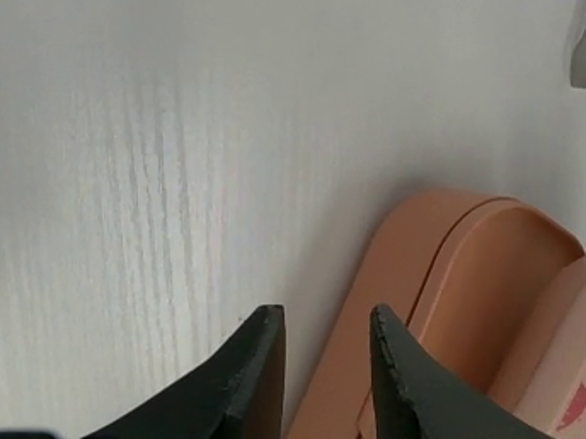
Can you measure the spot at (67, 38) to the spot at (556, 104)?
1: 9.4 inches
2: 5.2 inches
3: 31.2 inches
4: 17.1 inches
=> 1
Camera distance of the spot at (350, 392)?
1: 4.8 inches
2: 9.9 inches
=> 2
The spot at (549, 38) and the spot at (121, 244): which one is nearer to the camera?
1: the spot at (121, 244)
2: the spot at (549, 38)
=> 1
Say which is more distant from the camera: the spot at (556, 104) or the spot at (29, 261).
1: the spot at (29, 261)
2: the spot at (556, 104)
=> 2
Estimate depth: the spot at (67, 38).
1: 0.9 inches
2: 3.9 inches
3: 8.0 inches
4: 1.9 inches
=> 3
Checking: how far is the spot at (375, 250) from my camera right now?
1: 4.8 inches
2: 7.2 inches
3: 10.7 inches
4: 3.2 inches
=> 3
